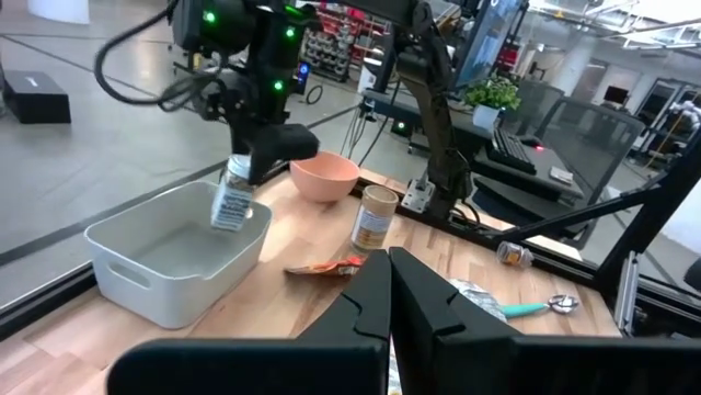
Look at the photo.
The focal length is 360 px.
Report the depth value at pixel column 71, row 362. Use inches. 13.2 in
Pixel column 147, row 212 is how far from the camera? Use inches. 17.7 in
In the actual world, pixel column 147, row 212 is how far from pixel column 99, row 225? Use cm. 6.5 cm
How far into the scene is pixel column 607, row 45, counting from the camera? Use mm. 4175 mm
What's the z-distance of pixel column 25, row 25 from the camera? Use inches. 159.8 in
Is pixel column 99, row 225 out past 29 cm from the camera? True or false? true
